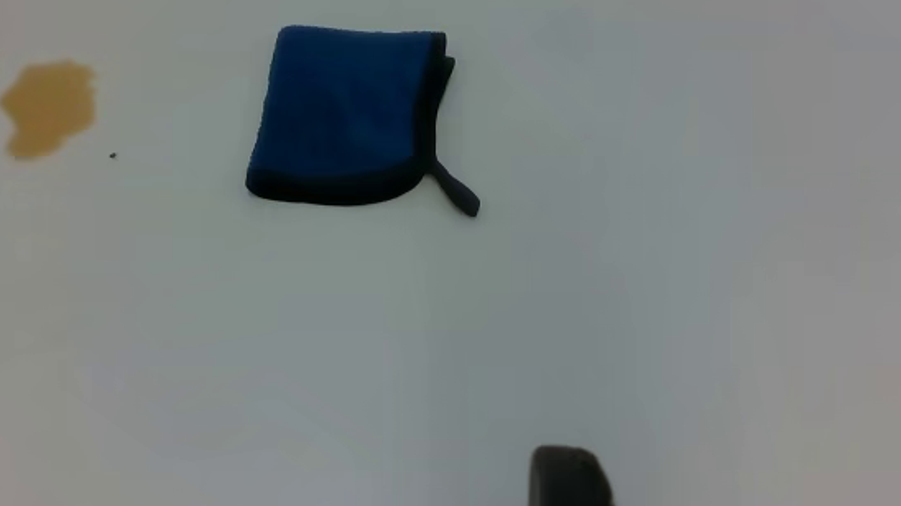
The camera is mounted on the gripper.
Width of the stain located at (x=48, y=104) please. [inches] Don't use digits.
two inches
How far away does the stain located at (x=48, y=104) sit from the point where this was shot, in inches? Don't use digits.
twenty-four inches
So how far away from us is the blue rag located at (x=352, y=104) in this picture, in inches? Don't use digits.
twenty-three inches
